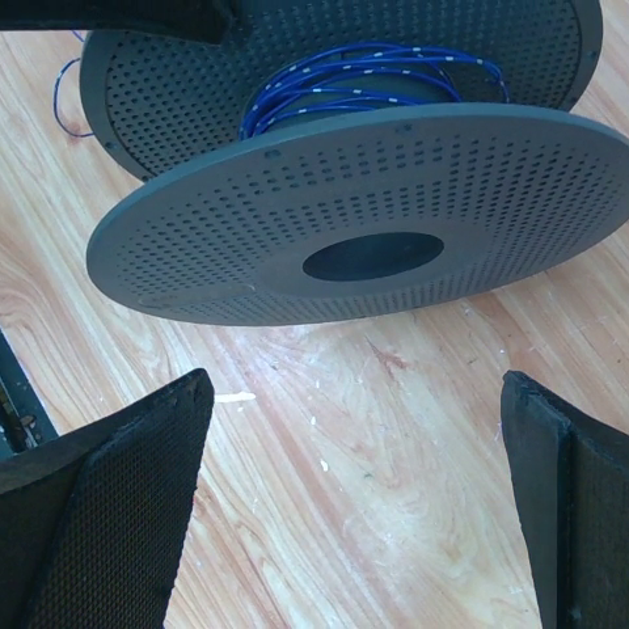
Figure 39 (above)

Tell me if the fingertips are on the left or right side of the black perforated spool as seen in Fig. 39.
Left
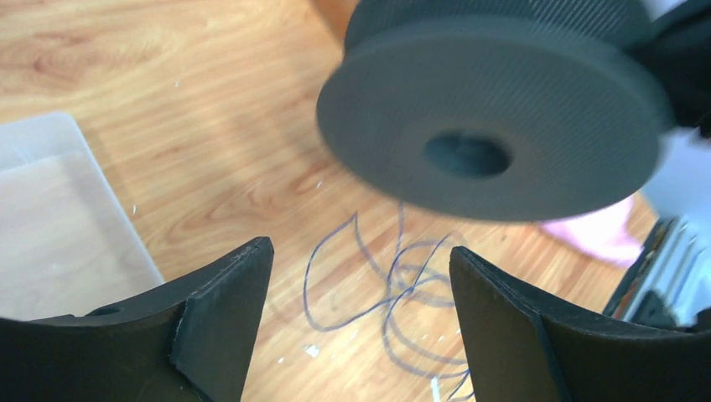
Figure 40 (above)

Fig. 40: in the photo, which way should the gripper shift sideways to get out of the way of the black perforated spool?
Left
